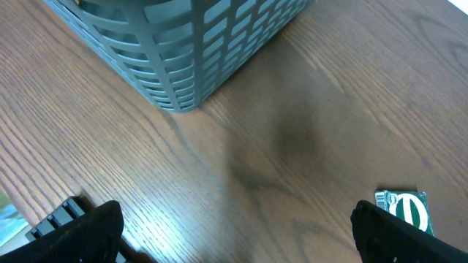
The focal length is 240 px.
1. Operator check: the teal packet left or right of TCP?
right
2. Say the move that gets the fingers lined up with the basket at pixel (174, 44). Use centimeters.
left by 4; up by 6
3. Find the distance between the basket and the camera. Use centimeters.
16
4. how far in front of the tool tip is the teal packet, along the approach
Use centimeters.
18
